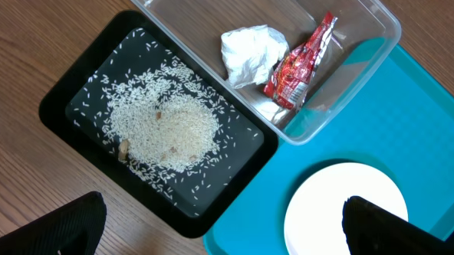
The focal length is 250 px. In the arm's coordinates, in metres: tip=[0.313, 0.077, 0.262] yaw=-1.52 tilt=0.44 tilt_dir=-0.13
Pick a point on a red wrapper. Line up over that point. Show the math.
Red wrapper: at (287, 86)
Spot straight below the gripper: (208, 136)
Gap right in the image ≈ 0.105 m
Gap up in the image ≈ 0.072 m
Image right, in the arm's axes = (cos(yaw), sin(yaw)) = (cos(-1.52), sin(-1.52)) = (0.051, -0.999)
Image up, in the arm's axes = (-sin(yaw), cos(yaw)) = (0.999, 0.051)
Move = gap right · image right + gap up · image up = 0.105 · (0.051, -0.999) + 0.072 · (0.999, 0.051) = (0.077, -0.101) m
Goal = tip + move = (0.313, 0.077) + (0.077, -0.101) = (0.390, -0.024) m
Distance to move = √(0.077² + (-0.101)²) = 0.127 m
Lined up to begin with (within 0.02 m)? 0.127 ≥ 0.02, so no
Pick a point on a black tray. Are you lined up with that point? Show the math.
Black tray: at (191, 217)
Spot straight below the gripper: (208, 136)
Gap right in the image ≈ -0.023 m
Gap up in the image ≈ -0.119 m
Image right, in the arm's axes = (cos(yaw), sin(yaw)) = (cos(-1.52), sin(-1.52)) = (0.051, -0.999)
Image up, in the arm's axes = (-sin(yaw), cos(yaw)) = (0.999, 0.051)
Move = gap right · image right + gap up · image up = -0.023 · (0.051, -0.999) + (-0.119) · (0.999, 0.051) = (-0.120, 0.017) m
Goal = tip + move = (0.313, 0.077) + (-0.120, 0.017) = (0.193, 0.094) m
Distance to move = √((-0.120)² + 0.017²) = 0.121 m
Lined up (within 0.02 m)? 0.121 ≥ 0.02, so no
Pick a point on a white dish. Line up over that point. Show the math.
White dish: at (343, 181)
Spot straight below the gripper: (208, 136)
Gap right in the image ≈ 0.204 m
Gap up in the image ≈ -0.065 m
Image right, in the arm's axes = (cos(yaw), sin(yaw)) = (cos(-1.52), sin(-1.52)) = (0.051, -0.999)
Image up, in the arm's axes = (-sin(yaw), cos(yaw)) = (0.999, 0.051)
Move = gap right · image right + gap up · image up = 0.204 · (0.051, -0.999) + (-0.065) · (0.999, 0.051) = (-0.055, -0.207) m
Goal = tip + move = (0.313, 0.077) + (-0.055, -0.207) = (0.258, -0.130) m
Distance to move = √((-0.055)² + (-0.207)²) = 0.214 m
Lined up to begin with (within 0.02 m)? 0.214 ≥ 0.02, so no
